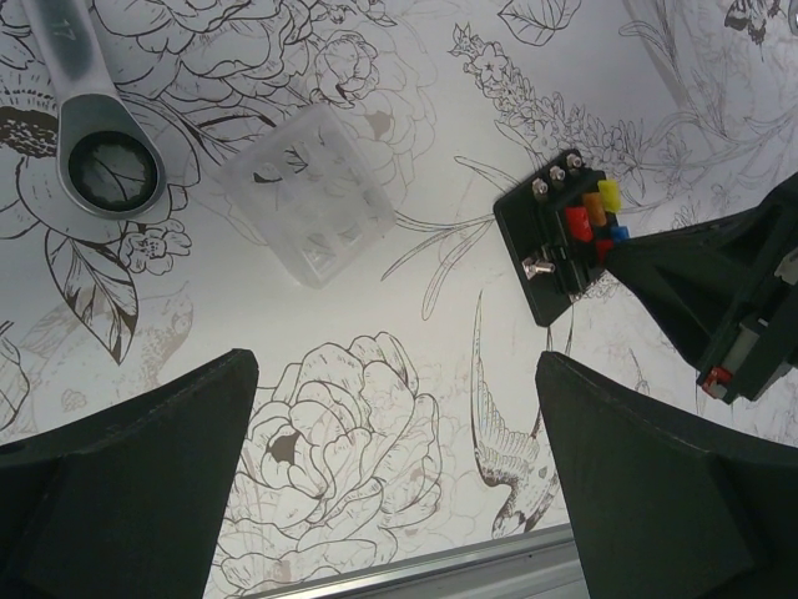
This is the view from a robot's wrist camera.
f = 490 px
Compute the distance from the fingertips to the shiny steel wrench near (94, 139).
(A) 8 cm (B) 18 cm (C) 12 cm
C
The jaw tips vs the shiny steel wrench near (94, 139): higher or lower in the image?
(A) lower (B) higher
A
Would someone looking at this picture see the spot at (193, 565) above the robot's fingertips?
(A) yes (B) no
B
